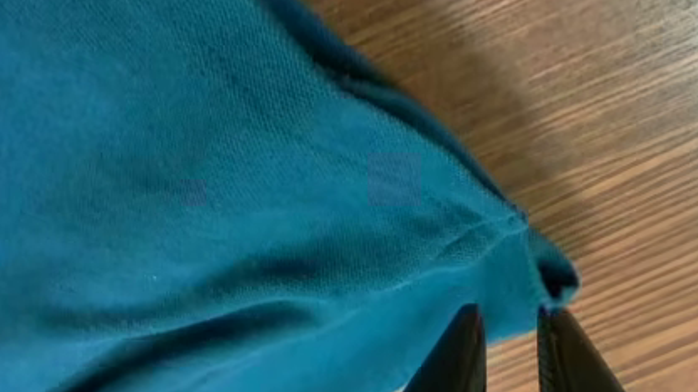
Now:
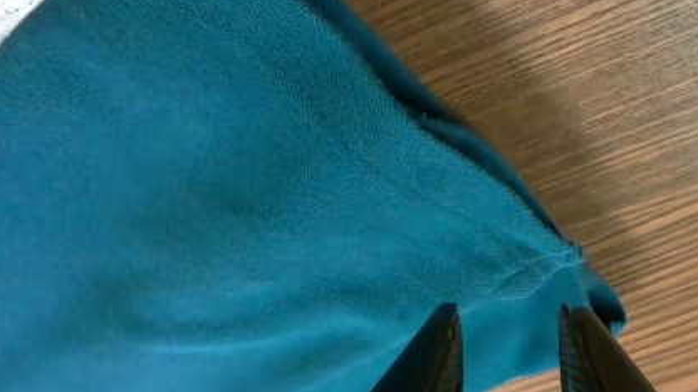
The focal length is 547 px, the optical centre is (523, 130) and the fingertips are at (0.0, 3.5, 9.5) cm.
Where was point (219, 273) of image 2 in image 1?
[139, 256]
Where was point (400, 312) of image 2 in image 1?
[338, 287]
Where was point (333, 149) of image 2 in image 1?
[248, 116]
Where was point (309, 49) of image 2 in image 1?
[213, 6]
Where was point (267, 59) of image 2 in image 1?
[167, 18]
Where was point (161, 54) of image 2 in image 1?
[45, 16]
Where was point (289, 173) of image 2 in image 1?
[204, 144]
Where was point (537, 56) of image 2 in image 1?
[470, 12]
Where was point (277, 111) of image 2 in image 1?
[184, 76]
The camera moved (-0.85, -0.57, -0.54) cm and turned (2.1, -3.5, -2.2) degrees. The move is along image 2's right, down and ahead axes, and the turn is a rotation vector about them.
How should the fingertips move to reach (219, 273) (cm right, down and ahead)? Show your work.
Match in image 1: (139, 256)
Lens distortion: small
Corrected for the turn = (139, 256) rotated by (-2.1, 3.5, 2.2) degrees = (179, 258)
Parallax in x = 179 − 219 = -40 px
Pixels from centre = 179 − 523 = -344 px
Depth = (focal length × move right − pixels from centre × move ahead) ÷ parallax = (547 × (-0.85) − (-344) × (-0.54)) ÷ (-40) = (-464.95 − 185.76) ÷ (-40) = -650.71 ÷ (-40) = 16.3 cm
Right of the camera = (x − centre x) × depth ÷ focal length = (219 − 523) × 16.3 ÷ 547 = -9.1 cm
Down from the camera = (y − centre y) × depth ÷ focal length = (273 − 130) × 16.3 ÷ 547 = 4.3 cm
Offset = (right, down, depth) − fingertips = (-9.1, 4.3, 16.3) − (0.0, 3.5, 9.5) = (-9.1, 0.8, 6.8) cm
Is that point where the fingertips would close? no
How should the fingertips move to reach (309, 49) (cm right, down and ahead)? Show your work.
Match in image 1: (213, 6)
Lens distortion: small
Corrected for the turn = (213, 6) rotated by (-2.1, 3.5, 2.2) degrees = (262, 20)
Parallax in x = 262 − 309 = -47 px
Pixels from centre = 262 − 523 = -261 px
Depth = (focal length × move right − pixels from centre × move ahead) ÷ parallax = (547 × (-0.85) − (-261) × (-0.54)) ÷ (-47) = (-464.95 − 140.94) ÷ (-47) = -605.89 ÷ (-47) = 12.9 cm
Right of the camera = (x − centre x) × depth ÷ focal length = (309 − 523) × 12.9 ÷ 547 = -5.0 cm
Down from the camera = (y − centre y) × depth ÷ focal length = (49 − 130) × 12.9 ÷ 547 = -1.9 cm
Offset = (right, down, depth) − fingertips = (-5.0, -1.9, 12.9) − (0.0, 3.5, 9.5) = (-5.0, -5.4, 3.4) cm
Is that point where the fingertips would close? no
